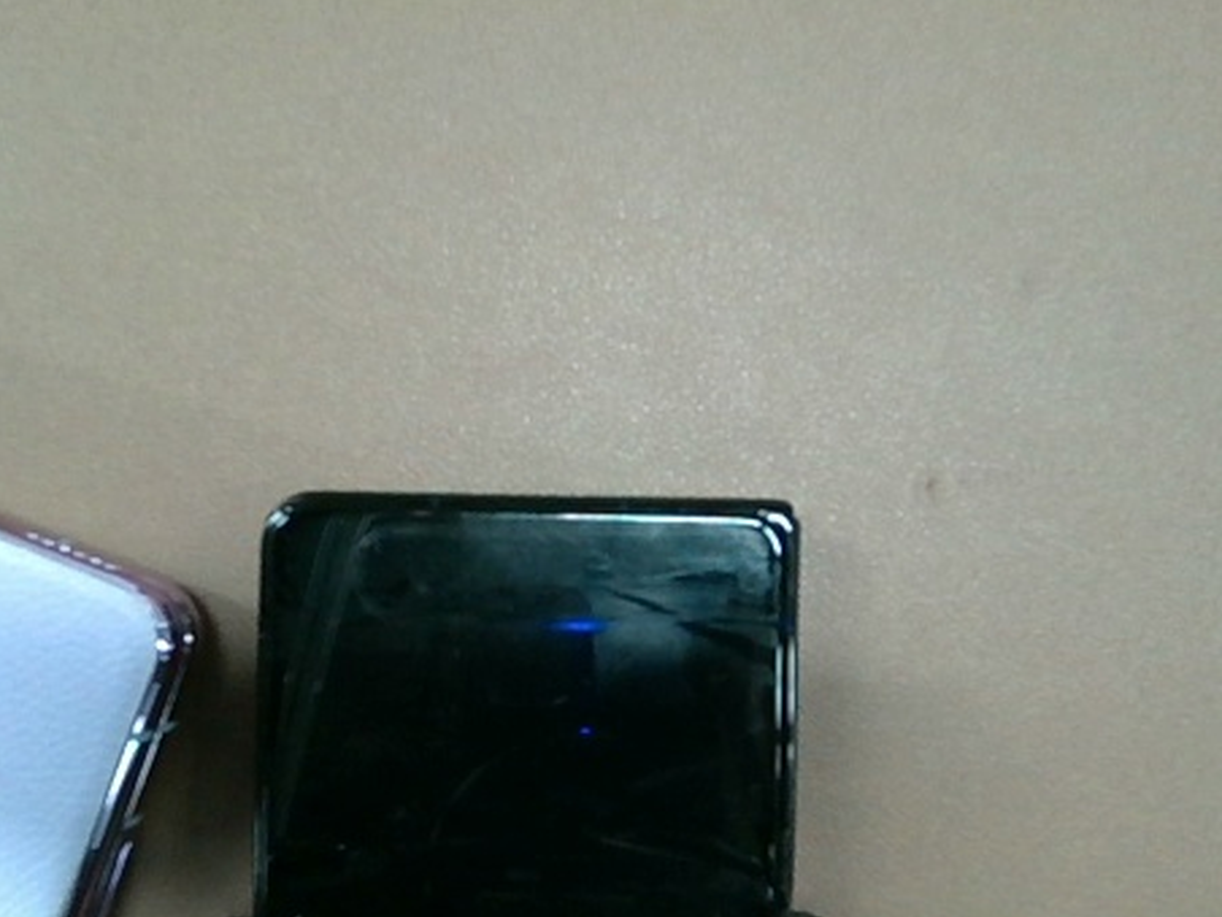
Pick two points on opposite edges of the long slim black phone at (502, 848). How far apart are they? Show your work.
Real span ~ 6.7 cm
Opposite edges: (258, 848), (790, 848)
Apparent span = 790 - 258 = 532 px
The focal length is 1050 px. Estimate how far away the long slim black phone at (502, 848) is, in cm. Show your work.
Depth = focal length * real span / apparent span = 1050 * 6.7 / 532 = 13.2 cm
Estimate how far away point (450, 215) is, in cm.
14.5
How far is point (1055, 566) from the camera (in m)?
0.15
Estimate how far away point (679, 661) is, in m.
0.13
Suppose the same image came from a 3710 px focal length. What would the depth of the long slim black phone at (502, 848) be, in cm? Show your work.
Depth = focal length * real span / apparent span = 3710 * 6.7 / 532 = 46.7 cm
